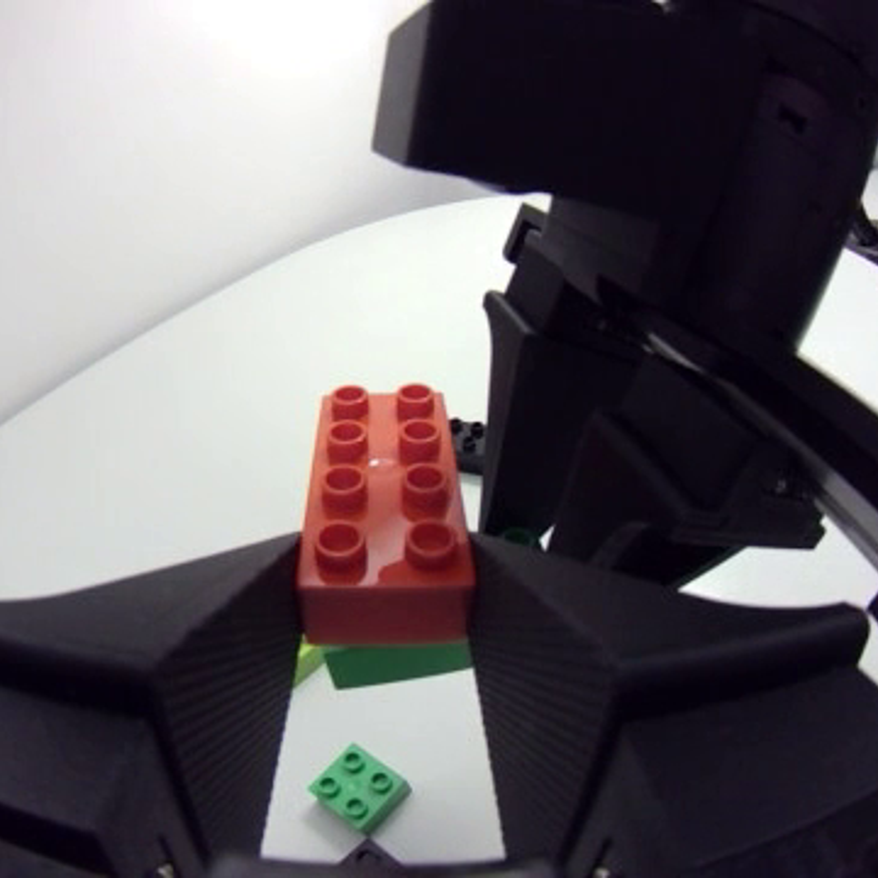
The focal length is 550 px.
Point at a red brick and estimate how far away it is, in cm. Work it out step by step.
Pixel: (389, 488)
Endpoints: (303, 514), (462, 514)
Apparent size = 462 - 303 = 159 px
Actual size ≈ 3.1 cm
Depth = focal length * actual size / apparent size = 550 * 3.1 / 159 = 10.7 cm
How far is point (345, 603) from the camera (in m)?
0.093
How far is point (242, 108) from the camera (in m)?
0.694
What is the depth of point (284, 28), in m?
0.688
